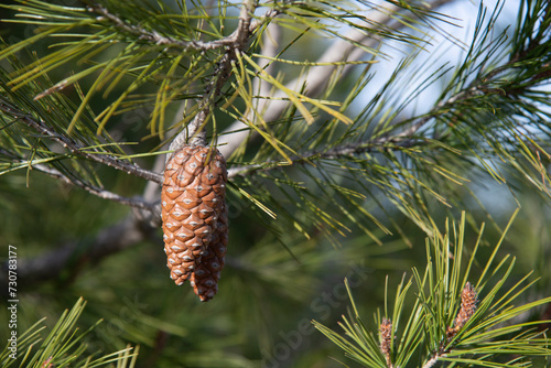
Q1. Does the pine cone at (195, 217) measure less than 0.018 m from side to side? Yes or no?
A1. no

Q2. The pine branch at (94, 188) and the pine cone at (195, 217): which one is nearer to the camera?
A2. the pine cone

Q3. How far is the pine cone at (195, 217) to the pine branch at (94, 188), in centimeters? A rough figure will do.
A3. 10 cm

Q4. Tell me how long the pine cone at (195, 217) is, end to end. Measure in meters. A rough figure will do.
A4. 0.09 m

